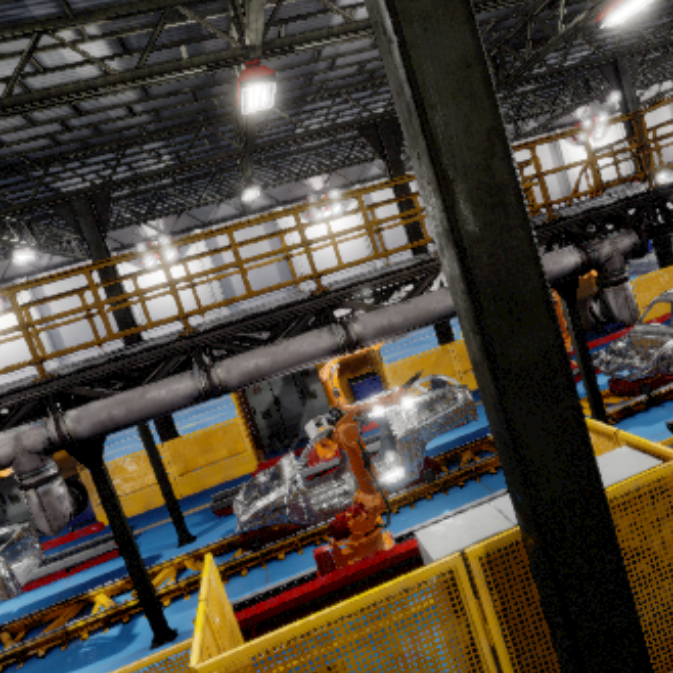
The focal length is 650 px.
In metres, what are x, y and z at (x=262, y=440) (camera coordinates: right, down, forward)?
(-1.94, 2.94, 18.93)

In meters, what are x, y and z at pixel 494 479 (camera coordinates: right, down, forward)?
(2.92, 2.60, 11.62)

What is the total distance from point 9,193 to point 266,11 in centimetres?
1154

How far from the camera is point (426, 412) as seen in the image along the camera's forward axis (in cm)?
1334

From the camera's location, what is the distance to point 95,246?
17686 millimetres

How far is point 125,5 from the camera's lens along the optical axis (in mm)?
10382

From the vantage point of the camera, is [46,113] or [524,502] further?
[46,113]

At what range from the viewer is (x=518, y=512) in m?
3.77

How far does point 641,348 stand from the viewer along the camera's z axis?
13.4 meters

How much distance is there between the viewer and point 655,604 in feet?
16.6

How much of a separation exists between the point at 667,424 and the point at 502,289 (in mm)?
8724

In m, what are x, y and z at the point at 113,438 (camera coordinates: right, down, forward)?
(-9.63, 4.54, 30.73)

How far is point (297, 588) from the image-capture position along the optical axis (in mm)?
8854

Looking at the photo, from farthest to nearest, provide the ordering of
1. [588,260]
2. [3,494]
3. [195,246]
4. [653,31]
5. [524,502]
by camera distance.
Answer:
1. [195,246]
2. [653,31]
3. [3,494]
4. [588,260]
5. [524,502]

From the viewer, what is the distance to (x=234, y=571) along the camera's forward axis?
11.5 m

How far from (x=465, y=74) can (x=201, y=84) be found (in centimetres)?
1317

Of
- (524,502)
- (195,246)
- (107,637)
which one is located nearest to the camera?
(524,502)

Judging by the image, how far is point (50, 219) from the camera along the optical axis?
85.6 feet

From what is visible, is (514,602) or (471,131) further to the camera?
(514,602)

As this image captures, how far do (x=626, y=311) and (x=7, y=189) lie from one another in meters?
17.3

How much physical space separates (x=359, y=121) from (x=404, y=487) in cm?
1099

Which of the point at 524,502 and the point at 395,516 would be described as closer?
the point at 524,502

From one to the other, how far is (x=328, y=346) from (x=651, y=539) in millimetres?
5428
